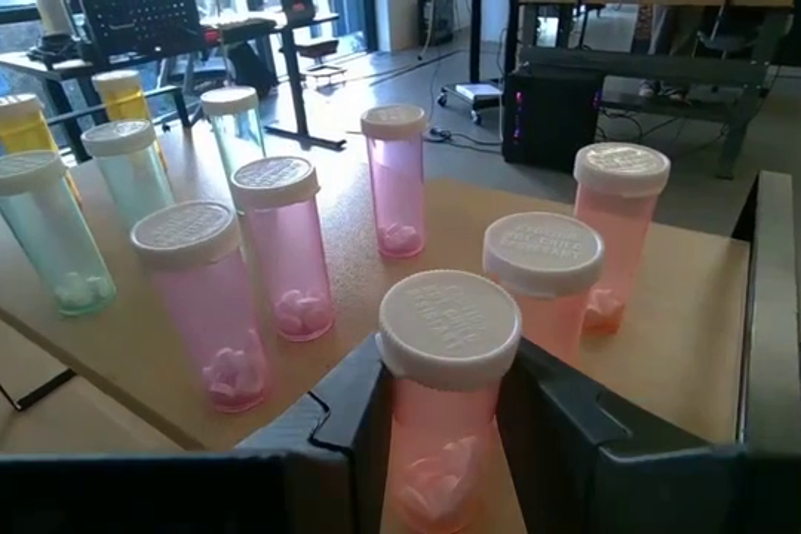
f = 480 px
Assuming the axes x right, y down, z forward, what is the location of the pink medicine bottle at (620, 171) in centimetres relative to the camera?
6.1, -2.7, 13.4

